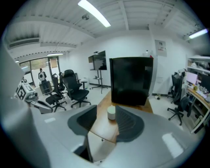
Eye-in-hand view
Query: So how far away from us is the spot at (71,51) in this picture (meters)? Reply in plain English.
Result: Close to 3.20 metres.
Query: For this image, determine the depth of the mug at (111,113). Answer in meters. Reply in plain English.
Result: Around 0.33 metres.
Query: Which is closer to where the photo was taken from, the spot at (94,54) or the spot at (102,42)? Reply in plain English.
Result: The spot at (102,42) sits closer.
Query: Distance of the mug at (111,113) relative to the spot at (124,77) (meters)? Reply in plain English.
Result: 0.31 metres
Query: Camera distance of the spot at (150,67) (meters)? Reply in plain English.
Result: About 0.30 metres.
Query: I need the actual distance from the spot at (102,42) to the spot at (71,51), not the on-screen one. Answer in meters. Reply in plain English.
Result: roughly 3.02 metres
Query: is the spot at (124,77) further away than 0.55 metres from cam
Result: no
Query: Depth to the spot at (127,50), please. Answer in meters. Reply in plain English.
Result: It's 1.65 metres away.
